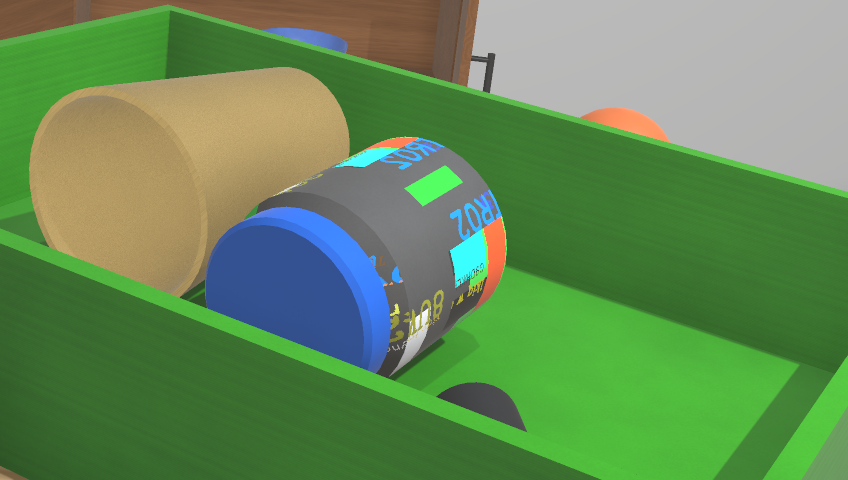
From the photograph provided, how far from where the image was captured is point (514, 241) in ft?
1.99

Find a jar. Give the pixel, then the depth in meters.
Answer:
[365,255], 0.445 meters

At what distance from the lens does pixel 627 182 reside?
22.47 inches

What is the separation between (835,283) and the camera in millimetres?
539

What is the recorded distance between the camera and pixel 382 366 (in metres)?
0.46

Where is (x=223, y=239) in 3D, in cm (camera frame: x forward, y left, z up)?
(45.8, 6.7, 0.0)

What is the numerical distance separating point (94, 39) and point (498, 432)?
0.36 m

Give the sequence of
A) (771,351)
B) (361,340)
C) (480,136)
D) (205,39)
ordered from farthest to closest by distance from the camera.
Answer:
(205,39)
(480,136)
(771,351)
(361,340)

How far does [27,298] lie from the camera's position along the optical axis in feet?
1.30

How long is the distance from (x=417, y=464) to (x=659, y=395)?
193 mm

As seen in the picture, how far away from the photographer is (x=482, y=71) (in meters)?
3.25

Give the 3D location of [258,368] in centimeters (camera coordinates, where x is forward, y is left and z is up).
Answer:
(36.1, 4.3, -3.4)

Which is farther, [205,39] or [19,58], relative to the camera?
[205,39]

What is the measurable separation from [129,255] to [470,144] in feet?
0.51

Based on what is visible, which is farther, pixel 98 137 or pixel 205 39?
pixel 205 39

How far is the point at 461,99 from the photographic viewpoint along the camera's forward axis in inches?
23.58

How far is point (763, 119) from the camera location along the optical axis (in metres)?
3.38

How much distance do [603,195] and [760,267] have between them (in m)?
0.07
